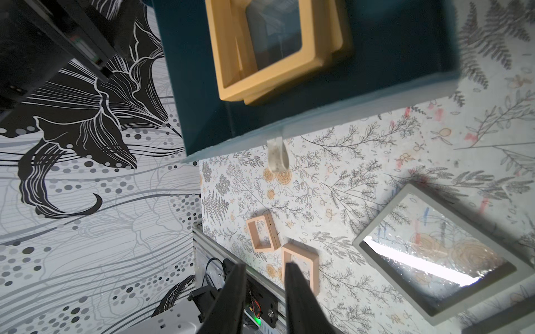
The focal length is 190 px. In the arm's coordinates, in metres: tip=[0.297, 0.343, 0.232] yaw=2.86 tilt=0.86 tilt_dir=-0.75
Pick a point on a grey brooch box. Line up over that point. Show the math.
Grey brooch box: pixel (424, 261)
Going straight down, the gripper lands at: (385, 195)
Offset right in the image: about 0.044 m
Offset up in the image: about -0.067 m
Image right, in the arm's axes = (cos(yaw), sin(yaw)) = (cos(2.86), sin(2.86)) = (-0.961, 0.278)
Image up, in the arm's axes = (-sin(yaw), cos(yaw)) = (-0.278, -0.961)
Move = offset right * image right + offset up * image up = 0.044 * (-0.961, 0.278) + (-0.067) * (-0.278, -0.961) = (-0.024, 0.077) m
New position = tip + move = (0.297, 0.343) + (-0.024, 0.077) = (0.273, 0.420) m
Length of the move = sqrt((-0.024)^2 + 0.077^2) = 0.081 m
Lined up before moving (within 0.02 m)? 0.081 >= 0.02, so no
